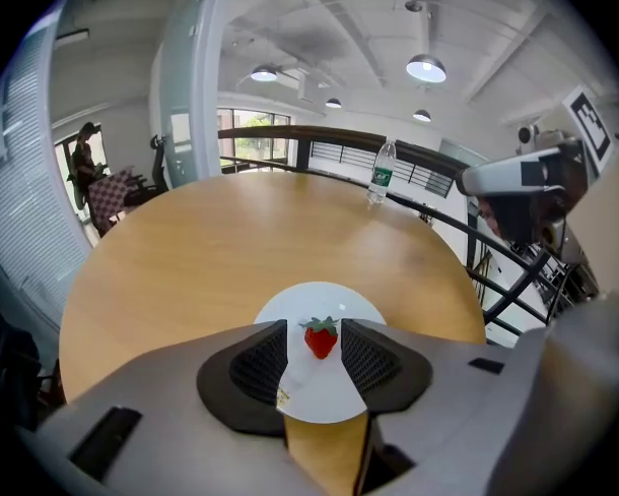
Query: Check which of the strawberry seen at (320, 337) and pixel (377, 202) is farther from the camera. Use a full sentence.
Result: In terms of distance to the camera, between the strawberry seen at (320, 337) and pixel (377, 202) the larger belongs to pixel (377, 202).
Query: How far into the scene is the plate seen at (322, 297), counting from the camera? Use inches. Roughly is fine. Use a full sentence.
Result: The estimated depth of the plate seen at (322, 297) from the camera is 7 inches.
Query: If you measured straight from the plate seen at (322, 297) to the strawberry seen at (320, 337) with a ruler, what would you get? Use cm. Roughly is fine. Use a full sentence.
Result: In the real scene, the plate seen at (322, 297) and the strawberry seen at (320, 337) are separated by 7 centimetres, point to point.
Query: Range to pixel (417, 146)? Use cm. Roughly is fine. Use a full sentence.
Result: Pixel (417, 146) is at a depth of 45 centimetres.
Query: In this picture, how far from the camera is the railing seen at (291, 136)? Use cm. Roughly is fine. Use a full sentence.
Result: In this image, the depth of the railing seen at (291, 136) is roughly 71 centimetres.
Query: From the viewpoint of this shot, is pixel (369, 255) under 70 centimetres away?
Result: Yes
